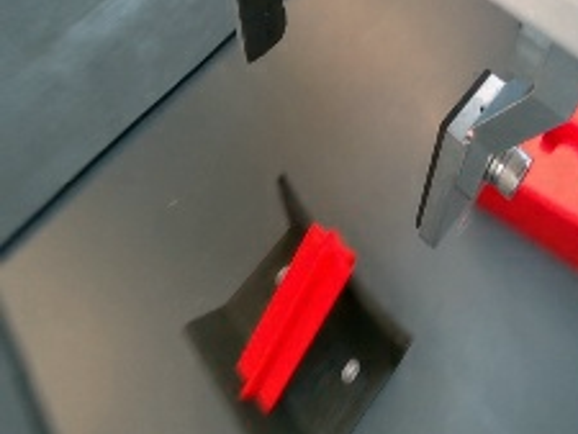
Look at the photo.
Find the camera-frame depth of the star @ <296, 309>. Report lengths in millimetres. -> 261 millimetres.
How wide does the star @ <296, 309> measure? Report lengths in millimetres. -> 38 millimetres.
